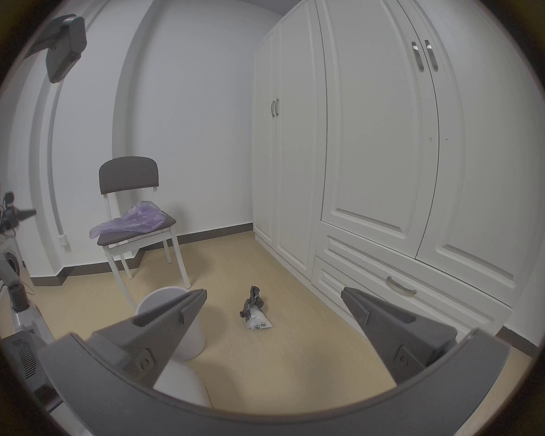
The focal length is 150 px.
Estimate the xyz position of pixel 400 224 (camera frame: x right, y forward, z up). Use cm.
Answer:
(38.3, 35.5, -1.7)

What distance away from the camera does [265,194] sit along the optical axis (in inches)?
42.04

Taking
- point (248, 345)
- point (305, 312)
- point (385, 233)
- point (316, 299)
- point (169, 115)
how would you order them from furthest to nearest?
point (169, 115) > point (316, 299) > point (305, 312) > point (248, 345) > point (385, 233)

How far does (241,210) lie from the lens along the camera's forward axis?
1510 mm

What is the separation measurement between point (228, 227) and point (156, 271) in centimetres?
78.8

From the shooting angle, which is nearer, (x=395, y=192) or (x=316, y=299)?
(x=395, y=192)

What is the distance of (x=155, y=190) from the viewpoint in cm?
82.0

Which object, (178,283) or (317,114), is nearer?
(317,114)

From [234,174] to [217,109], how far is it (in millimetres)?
625

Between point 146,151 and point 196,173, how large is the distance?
48.1 centimetres

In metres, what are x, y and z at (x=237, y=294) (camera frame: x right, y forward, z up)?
(-0.201, 0.772, -0.430)

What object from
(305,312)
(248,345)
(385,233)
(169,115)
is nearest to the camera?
(385,233)

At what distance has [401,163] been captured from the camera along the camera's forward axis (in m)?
0.321

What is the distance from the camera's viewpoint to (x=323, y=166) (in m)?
0.579

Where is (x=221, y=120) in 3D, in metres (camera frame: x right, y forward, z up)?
(-0.459, 1.143, 0.891)

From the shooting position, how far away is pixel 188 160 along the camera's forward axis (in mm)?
1115

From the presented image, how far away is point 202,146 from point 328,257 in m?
1.289

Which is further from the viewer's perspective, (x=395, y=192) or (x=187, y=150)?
(x=187, y=150)

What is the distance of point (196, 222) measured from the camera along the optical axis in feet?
4.279

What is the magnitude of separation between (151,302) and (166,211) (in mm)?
930

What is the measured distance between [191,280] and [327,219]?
2.945ft

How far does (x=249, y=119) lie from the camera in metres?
1.263

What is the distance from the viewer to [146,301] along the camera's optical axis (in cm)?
39.8
